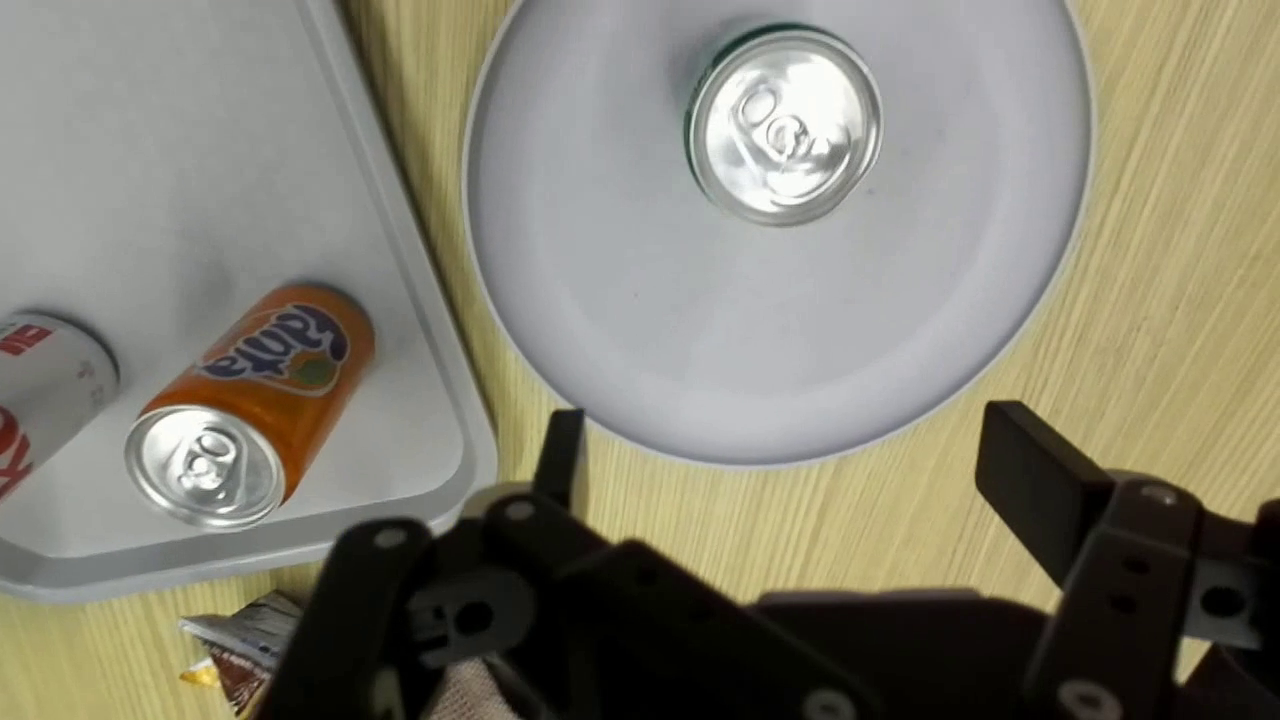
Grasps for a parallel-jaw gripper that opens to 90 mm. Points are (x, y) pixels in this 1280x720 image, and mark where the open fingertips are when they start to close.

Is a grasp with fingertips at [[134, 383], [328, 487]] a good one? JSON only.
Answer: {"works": true}

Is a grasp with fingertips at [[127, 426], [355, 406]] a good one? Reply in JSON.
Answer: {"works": true}

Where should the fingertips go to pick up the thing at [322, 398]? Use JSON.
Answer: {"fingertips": [[146, 363], [335, 476]]}

